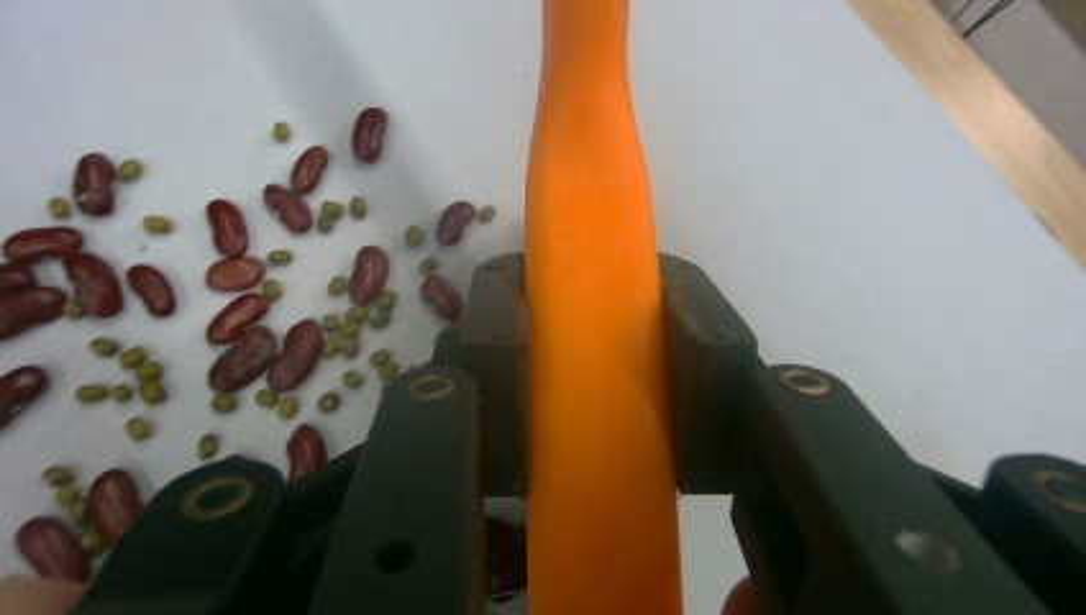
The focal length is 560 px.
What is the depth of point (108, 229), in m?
0.131
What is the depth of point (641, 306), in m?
0.081
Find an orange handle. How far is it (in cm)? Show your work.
Position in the image: (600, 493)
Edge pixels: (529, 308), (659, 307)
Span in the image = sqrt((659 - 529)^2 + (308 - 307)^2) = 130 px
Real span ≈ 1.9 cm
Distance from the camera = focal length * real span / span in the image = 560 * 1.9 / 130 = 8.2 cm
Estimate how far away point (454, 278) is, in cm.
15.3
